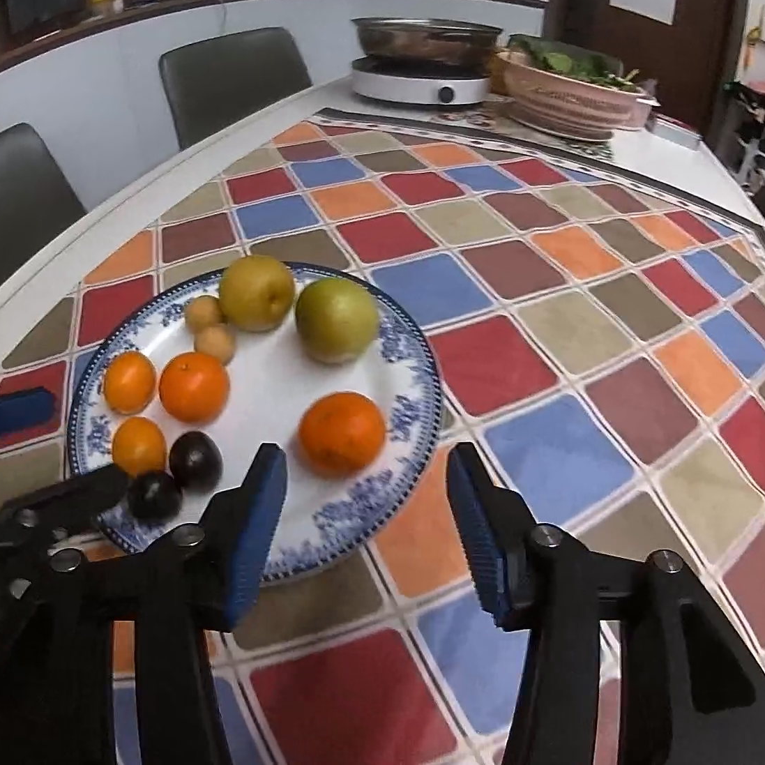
Keeping the plums where it is, which way must the large orange seen at column 340, row 433 be moved to reach it, right or left?
Left
The large orange seen at column 340, row 433 wider than 6 centimeters?
No
